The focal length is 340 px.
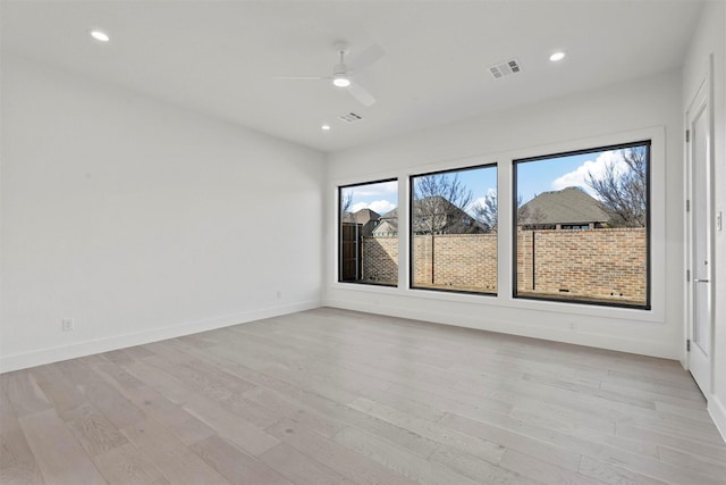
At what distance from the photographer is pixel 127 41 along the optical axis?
10.2ft

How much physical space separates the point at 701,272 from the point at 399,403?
287 centimetres

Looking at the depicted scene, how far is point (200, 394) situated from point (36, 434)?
97 cm

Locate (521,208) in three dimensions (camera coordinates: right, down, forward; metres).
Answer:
(2.16, -0.46, 4.68)

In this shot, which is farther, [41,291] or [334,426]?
[41,291]

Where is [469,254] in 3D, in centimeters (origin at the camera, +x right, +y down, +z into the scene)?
(160, 19, 518)

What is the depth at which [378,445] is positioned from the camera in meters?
2.07

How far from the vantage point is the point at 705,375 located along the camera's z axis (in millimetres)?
2695

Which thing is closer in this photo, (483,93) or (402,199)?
(483,93)

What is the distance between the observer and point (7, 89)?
10.8 ft

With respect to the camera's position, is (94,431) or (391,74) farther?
(391,74)

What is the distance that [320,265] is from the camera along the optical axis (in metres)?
6.73

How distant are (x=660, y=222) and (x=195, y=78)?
5264mm

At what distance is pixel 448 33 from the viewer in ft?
9.87

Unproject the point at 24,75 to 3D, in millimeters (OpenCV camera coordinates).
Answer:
(-3344, -1647, 3387)

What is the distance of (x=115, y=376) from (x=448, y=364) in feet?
10.4

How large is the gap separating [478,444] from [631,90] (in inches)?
161

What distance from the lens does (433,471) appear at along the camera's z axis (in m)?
1.82

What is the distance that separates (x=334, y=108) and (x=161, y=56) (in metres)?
2.01

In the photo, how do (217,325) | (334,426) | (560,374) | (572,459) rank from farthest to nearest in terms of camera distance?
(217,325) → (560,374) → (334,426) → (572,459)

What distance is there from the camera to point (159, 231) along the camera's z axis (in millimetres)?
4406

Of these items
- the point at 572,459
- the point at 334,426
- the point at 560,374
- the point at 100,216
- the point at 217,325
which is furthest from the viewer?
the point at 217,325

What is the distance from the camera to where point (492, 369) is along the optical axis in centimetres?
329
